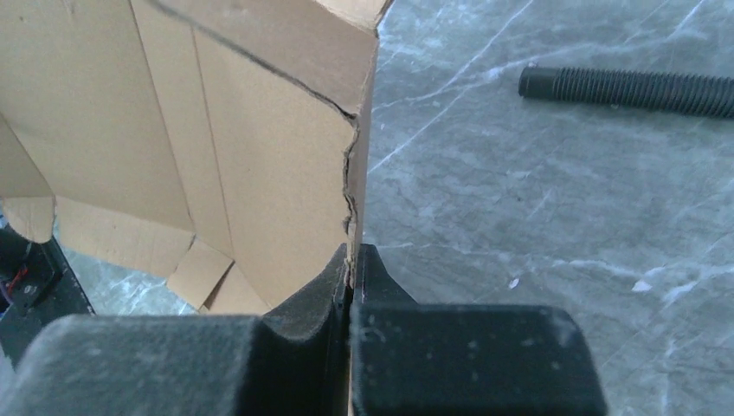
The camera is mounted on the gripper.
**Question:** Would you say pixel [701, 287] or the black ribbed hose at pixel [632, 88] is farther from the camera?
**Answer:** black ribbed hose at pixel [632, 88]

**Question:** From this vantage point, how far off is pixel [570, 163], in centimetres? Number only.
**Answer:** 27.7

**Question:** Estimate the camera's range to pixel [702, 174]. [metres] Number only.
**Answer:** 0.240

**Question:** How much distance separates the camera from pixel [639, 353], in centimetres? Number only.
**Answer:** 21.9

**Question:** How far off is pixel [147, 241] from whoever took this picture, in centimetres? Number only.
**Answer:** 37.1

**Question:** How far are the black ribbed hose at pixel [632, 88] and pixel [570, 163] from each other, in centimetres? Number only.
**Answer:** 6.3

